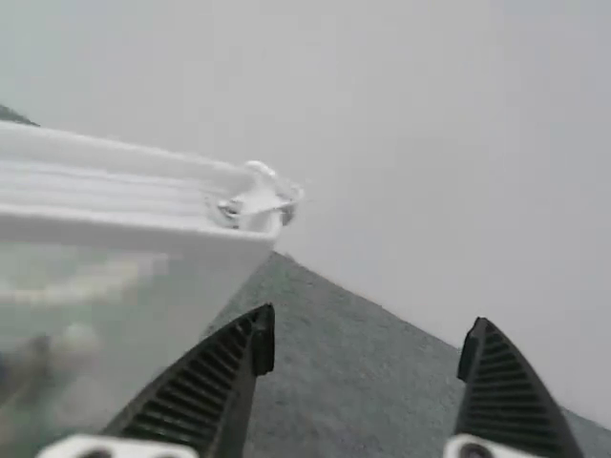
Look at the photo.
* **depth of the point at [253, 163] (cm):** 43.8
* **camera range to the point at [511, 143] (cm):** 40.1
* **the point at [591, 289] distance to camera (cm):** 44.7
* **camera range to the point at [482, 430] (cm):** 7.6
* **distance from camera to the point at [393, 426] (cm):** 36.3
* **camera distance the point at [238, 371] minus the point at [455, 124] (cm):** -29.3
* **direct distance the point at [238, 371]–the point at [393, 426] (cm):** 29.8
